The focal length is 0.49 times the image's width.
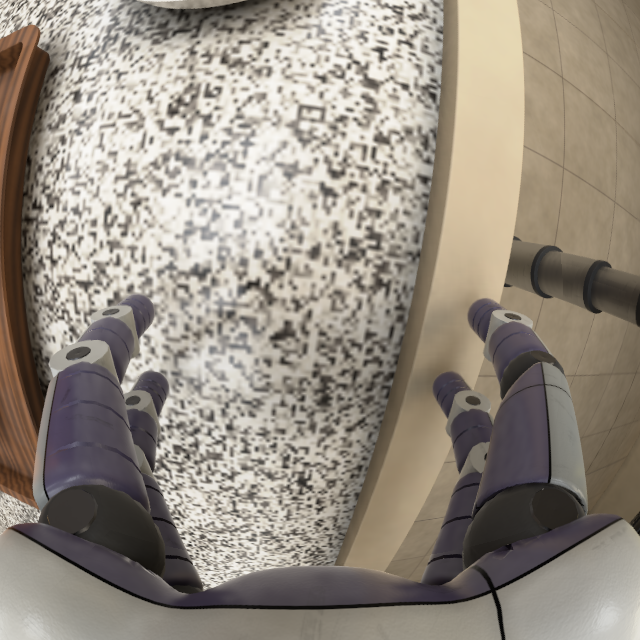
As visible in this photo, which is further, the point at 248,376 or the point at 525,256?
the point at 525,256

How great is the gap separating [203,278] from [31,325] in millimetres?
203

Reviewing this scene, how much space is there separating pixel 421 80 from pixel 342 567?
11.62 inches

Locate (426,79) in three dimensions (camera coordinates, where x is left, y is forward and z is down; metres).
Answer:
(-0.089, 0.193, -0.200)

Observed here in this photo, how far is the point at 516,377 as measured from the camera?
10.5cm

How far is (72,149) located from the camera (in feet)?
0.579

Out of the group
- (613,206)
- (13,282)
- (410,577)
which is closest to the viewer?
(13,282)

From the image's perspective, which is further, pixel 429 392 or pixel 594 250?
pixel 594 250

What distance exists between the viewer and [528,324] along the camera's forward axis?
142mm

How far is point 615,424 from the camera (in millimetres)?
1936

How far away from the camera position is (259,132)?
0.198 meters

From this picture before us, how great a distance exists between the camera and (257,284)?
233 millimetres

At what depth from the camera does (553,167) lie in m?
1.157

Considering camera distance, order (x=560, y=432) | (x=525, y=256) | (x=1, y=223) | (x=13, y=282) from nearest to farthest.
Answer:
(x=560, y=432), (x=1, y=223), (x=13, y=282), (x=525, y=256)

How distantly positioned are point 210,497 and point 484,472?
32.6 centimetres

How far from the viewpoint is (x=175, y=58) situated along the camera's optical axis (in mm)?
167

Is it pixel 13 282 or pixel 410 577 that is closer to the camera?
pixel 13 282

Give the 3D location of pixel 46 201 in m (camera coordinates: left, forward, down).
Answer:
(0.243, 0.186, -0.105)

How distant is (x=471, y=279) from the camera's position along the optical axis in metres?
0.219

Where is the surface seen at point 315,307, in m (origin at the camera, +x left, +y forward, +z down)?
(0.004, 0.244, -0.010)

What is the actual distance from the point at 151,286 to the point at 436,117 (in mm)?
270

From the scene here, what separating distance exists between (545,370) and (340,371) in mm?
186

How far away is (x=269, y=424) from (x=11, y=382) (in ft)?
0.863
